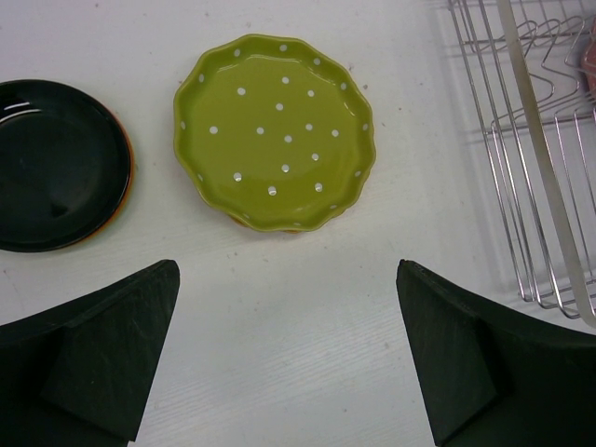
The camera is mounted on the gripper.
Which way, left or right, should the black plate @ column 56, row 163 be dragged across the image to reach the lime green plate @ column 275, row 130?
right

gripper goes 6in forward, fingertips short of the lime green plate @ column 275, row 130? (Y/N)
Y

